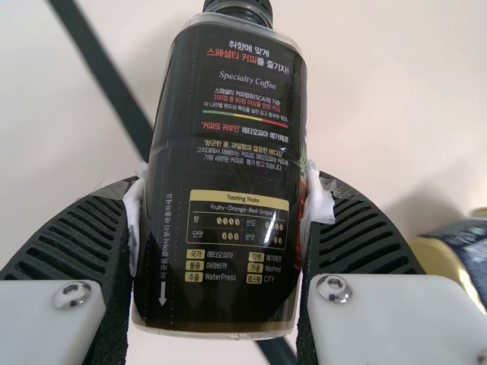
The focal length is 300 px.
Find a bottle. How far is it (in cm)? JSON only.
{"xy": [218, 266], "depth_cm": 8.5}
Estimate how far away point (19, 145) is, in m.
0.225
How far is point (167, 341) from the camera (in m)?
0.203
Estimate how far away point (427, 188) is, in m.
0.218
